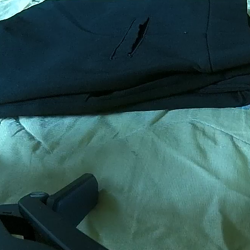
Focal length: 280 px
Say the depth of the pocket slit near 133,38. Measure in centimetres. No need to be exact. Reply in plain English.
It's 23 cm away.
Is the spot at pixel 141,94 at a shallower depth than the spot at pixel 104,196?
No
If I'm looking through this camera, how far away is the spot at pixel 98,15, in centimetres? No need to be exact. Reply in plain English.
30 cm, roughly.
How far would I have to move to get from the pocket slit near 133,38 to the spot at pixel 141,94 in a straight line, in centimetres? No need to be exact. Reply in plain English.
It comes to 7 cm.
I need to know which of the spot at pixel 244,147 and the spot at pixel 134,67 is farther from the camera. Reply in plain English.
The spot at pixel 134,67 lies farther out.
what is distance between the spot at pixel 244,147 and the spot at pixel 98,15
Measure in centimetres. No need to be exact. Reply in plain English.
22 cm
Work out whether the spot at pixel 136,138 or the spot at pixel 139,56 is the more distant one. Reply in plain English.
That would be the spot at pixel 139,56.
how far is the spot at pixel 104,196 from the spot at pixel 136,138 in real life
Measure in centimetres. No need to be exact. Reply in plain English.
That's roughly 4 cm.
